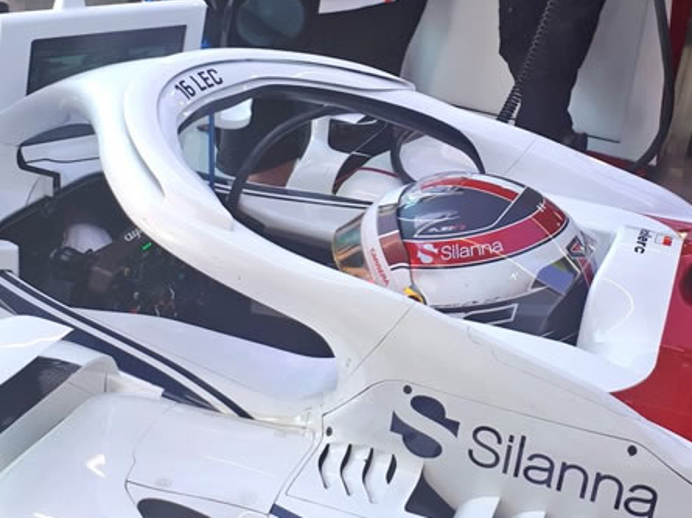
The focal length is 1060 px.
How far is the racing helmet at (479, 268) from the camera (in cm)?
132.0
